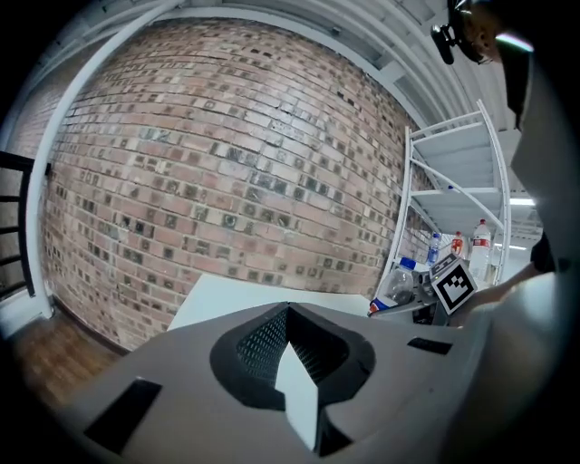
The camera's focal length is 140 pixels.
- So is the spot at pixel column 191, row 190 further from the camera than 30 centimeters, would you say?
= yep
- So is the spot at pixel column 372, row 281 further from the camera than 100 centimeters, would you say?
= nope
- So is the spot at pixel column 213, row 121 further from the camera than 100 centimeters, would you say?
= nope
- So is the spot at pixel column 285, row 182 further from the camera than 84 centimeters, would you say?
= nope
- So is the spot at pixel column 334, row 185 further from the camera than 25 centimeters, would you say?
= yep
- So is the spot at pixel column 345, row 213 further from the camera than 40 centimeters, would you say?
= yep
